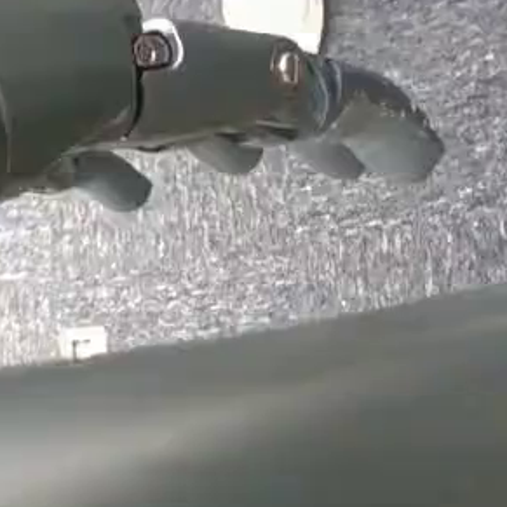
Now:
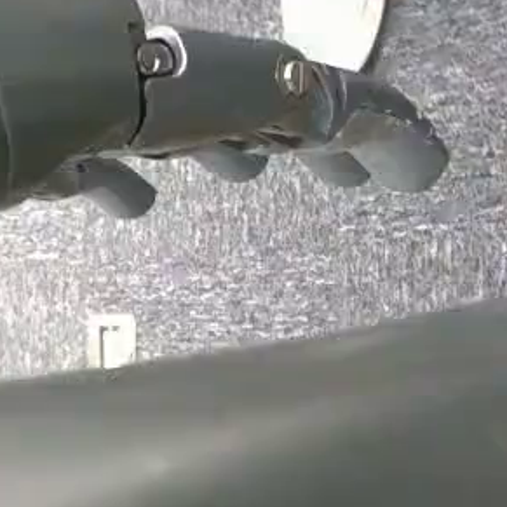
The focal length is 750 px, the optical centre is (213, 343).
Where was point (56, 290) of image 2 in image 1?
[27, 308]
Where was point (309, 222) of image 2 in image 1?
[266, 225]
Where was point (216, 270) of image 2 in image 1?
[181, 278]
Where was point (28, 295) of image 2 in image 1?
[1, 315]
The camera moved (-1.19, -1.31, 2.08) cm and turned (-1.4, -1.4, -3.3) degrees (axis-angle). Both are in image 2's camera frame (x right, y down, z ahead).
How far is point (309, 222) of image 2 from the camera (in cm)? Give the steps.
Same point in image 1: (266, 225)
Lens distortion: small
Corrected for the turn = (266, 225) rotated by (1.4, 1.4, 3.3) degrees = (292, 210)
Disparity in x = 292 - 309 = -17 px
Pixels from centre = 292 - 213 = 79 px
Depth = (focal length · move right - pixels from centre · move ahead) / disparity = (750 · (-1.19) - 79 · 2.08) / (-17) = (-892.5 - 164.32) / (-17) = -1056.82 / (-17) = 62.2 cm
